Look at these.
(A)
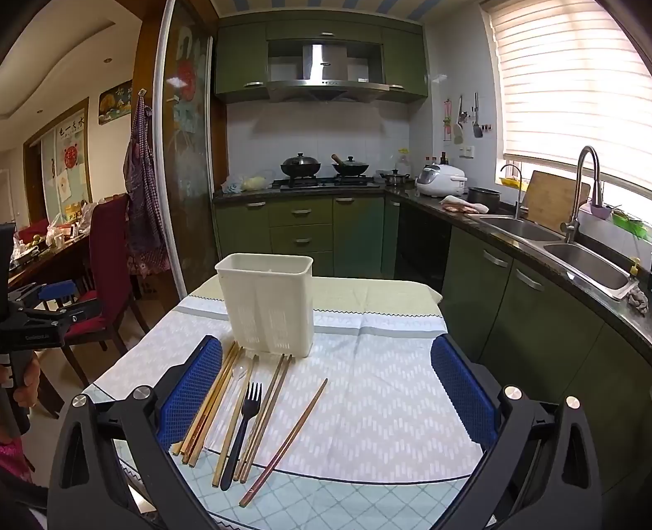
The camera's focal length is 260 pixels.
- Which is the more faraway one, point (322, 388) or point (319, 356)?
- I think point (319, 356).
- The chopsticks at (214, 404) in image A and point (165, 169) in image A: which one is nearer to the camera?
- The chopsticks at (214, 404) in image A is closest.
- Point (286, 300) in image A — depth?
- Point (286, 300) in image A sits about 0.353 metres away.
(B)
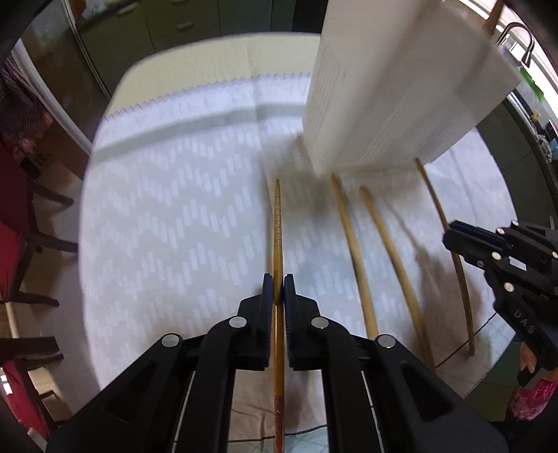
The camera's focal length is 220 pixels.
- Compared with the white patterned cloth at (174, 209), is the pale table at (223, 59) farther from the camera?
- Yep.
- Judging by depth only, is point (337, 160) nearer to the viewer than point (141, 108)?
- Yep.
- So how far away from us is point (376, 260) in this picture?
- Its depth is about 0.155 metres.
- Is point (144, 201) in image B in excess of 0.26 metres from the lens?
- Nope.
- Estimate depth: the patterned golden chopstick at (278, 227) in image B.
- Somewhere near 0.151 metres.
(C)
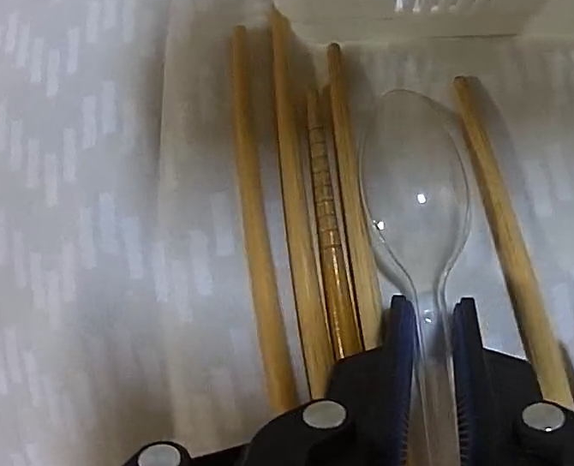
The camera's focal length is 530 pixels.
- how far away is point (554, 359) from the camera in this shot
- Depth: 0.112 metres.
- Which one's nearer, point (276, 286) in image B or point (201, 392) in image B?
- Point (201, 392) in image B is closer.
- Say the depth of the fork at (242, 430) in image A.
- Its depth is about 0.266 metres.
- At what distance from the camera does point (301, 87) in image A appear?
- Somewhere near 1.585 metres.
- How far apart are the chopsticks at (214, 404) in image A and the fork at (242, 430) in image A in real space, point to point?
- Just about 0.063 metres.
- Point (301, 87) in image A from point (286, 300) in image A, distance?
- My estimate is 1.856 metres.
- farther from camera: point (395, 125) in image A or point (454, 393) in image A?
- Farther: point (395, 125) in image A
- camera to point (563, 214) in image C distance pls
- The depth is 0.119 metres.
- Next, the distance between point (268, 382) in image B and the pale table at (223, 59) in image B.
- Close to 0.353 metres.
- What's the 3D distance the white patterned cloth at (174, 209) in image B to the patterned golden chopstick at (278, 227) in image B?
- It's about 0.082 metres.
